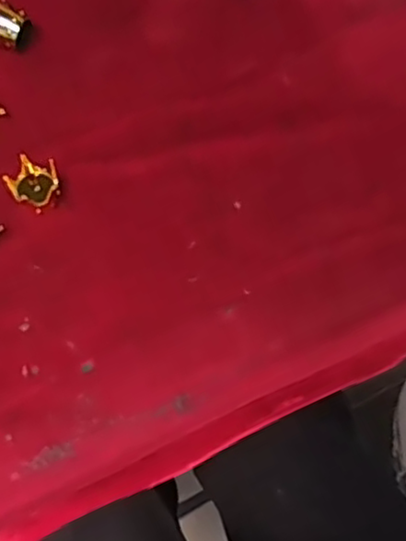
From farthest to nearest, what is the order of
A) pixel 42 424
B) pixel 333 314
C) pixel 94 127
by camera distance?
1. pixel 94 127
2. pixel 333 314
3. pixel 42 424

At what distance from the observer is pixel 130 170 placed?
15.97 inches

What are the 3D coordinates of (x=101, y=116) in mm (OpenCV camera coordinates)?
(-63, -94, 422)

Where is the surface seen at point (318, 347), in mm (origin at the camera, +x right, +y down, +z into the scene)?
(63, 42, 361)

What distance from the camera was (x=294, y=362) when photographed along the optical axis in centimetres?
35.7

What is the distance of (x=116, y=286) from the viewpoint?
37.2 centimetres

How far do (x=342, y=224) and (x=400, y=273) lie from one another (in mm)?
44

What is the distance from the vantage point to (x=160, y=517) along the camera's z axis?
0.412 meters

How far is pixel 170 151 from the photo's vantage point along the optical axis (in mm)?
413

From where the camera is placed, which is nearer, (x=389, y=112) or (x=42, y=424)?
(x=42, y=424)

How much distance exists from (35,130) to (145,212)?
88 mm

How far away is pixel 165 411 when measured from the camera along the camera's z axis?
0.343 meters

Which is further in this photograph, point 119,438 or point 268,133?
point 268,133

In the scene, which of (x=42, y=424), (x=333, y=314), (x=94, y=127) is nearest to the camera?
(x=42, y=424)

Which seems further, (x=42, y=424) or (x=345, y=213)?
(x=345, y=213)

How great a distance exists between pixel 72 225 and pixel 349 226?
0.161m

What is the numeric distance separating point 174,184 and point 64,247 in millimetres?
76

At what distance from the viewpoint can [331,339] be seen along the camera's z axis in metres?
0.365

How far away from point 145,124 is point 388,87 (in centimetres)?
15.8

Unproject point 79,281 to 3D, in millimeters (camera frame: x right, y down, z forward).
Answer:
(-69, 6, 373)

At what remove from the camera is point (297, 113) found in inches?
16.86

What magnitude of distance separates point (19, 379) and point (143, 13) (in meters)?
0.253

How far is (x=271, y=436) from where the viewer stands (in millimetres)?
412
